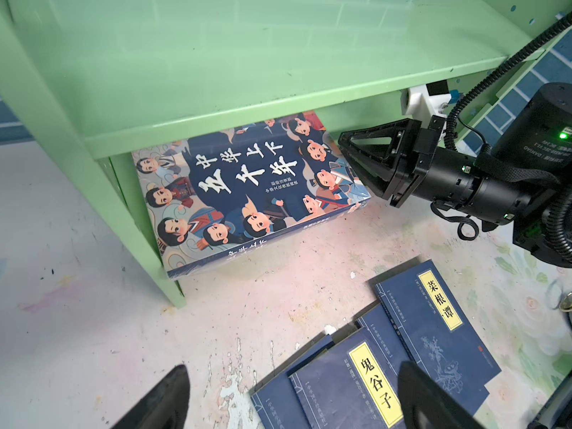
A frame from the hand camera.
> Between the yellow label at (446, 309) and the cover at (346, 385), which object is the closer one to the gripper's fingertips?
cover
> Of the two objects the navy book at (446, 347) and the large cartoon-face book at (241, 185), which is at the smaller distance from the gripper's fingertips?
large cartoon-face book
